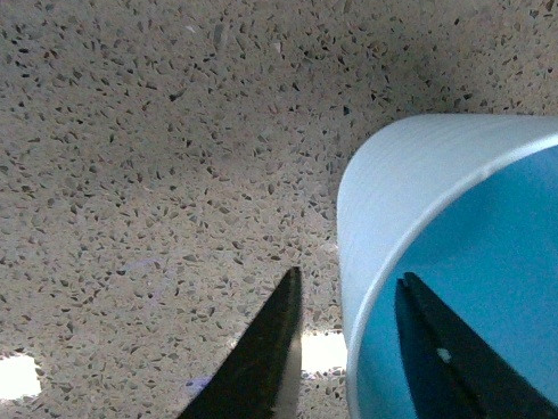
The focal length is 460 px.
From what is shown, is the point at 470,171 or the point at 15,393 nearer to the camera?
the point at 470,171

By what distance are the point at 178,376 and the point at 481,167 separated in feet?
0.434

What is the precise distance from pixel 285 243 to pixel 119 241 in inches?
2.12

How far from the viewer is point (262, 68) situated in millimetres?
144

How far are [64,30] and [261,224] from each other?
84 mm

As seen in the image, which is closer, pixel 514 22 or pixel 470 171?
pixel 470 171

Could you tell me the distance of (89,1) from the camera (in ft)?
0.450

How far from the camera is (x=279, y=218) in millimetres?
152

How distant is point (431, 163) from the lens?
0.081 metres

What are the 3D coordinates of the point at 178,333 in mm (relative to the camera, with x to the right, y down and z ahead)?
(-34, 42, 158)

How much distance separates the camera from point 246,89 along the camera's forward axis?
5.72 inches

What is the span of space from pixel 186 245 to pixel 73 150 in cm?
4.6

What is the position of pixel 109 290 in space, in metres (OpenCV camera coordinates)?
(-0.055, 0.027, 0.154)

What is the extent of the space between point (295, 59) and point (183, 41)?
0.115ft

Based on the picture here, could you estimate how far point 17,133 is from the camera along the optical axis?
0.143 m

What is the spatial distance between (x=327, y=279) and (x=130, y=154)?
76mm

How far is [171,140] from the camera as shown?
0.480 feet

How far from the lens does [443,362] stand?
0.072 metres

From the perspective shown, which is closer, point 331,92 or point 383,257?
point 383,257

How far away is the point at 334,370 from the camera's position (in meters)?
0.162

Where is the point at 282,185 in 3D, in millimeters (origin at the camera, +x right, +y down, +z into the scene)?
(1, -8, 151)
